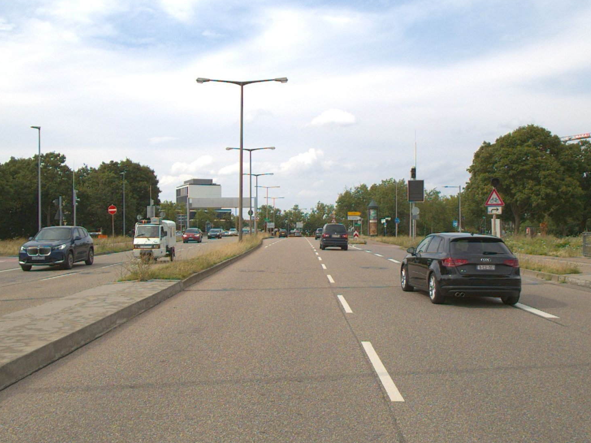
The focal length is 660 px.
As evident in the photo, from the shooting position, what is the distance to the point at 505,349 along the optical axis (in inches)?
332

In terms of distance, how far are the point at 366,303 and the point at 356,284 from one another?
4.09 metres

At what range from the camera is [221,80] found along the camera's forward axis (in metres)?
40.6

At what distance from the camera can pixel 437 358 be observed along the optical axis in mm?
7745

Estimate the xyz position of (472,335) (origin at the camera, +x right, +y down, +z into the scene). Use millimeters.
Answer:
(2541, 1559, 9479)

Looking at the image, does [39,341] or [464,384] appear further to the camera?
[39,341]

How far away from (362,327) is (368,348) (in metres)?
1.84

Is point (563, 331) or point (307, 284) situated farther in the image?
point (307, 284)

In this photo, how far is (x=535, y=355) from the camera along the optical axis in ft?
26.2

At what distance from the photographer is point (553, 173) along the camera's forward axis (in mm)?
67360

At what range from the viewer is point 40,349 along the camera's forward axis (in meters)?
6.83

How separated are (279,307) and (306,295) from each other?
8.04ft

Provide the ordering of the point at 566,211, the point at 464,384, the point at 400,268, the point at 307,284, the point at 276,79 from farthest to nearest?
the point at 566,211 > the point at 276,79 > the point at 400,268 > the point at 307,284 > the point at 464,384

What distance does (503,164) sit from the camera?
68.3 meters

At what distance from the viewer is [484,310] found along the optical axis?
12345 millimetres

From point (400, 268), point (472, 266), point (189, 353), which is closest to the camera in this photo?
point (189, 353)

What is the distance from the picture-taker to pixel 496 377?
6.87 m

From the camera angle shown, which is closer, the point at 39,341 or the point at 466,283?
the point at 39,341

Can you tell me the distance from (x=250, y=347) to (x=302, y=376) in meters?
1.78

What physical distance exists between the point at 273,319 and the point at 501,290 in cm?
446

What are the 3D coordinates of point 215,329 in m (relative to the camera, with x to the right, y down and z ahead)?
(-1.18, 1.51, 9.61)

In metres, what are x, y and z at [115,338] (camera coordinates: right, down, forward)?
(-2.40, 1.48, 8.69)

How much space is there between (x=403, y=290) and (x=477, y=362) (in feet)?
28.1
